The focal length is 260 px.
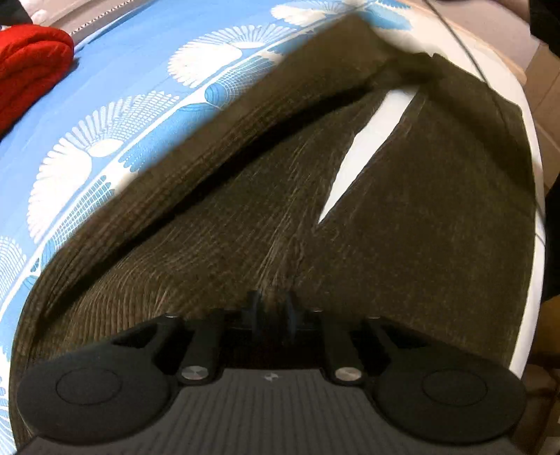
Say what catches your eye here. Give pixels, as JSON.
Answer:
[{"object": "folded red garment", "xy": [32, 63]}, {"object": "thin cable", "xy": [458, 39]}]

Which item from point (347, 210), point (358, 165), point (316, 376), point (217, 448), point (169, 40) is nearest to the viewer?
point (217, 448)

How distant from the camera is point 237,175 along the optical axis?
0.222 meters

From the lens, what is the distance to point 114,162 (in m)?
0.249

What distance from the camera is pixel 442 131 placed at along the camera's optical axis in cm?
26.2

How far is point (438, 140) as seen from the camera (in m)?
0.255

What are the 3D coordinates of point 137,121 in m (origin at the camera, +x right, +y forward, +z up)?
(-0.175, 0.278, 0.145)

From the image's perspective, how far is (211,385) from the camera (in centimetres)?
5.5

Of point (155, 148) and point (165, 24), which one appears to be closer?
point (155, 148)

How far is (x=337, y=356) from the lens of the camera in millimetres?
69

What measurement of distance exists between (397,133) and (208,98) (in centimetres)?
23.3

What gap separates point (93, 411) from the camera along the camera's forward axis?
37 millimetres

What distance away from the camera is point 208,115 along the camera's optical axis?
0.276 m

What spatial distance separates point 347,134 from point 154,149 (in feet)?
0.684

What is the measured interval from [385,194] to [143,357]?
0.216 m

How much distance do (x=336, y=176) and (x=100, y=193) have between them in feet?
0.788

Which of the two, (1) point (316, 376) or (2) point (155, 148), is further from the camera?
(2) point (155, 148)

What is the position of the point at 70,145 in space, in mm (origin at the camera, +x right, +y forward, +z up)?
(-289, 269, 127)
